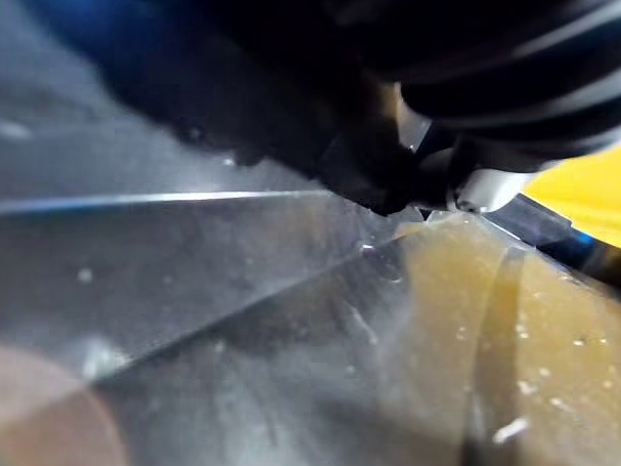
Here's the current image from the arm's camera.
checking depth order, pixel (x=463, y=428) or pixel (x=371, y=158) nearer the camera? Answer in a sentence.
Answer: Pixel (x=463, y=428) is closest.
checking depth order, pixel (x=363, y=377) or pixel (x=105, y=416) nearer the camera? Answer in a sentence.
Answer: Pixel (x=105, y=416) is closest.
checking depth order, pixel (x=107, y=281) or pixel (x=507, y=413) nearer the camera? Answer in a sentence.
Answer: Pixel (x=507, y=413) is closest.
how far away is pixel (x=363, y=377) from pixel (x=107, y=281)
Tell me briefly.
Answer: Somewhere around 107 mm.
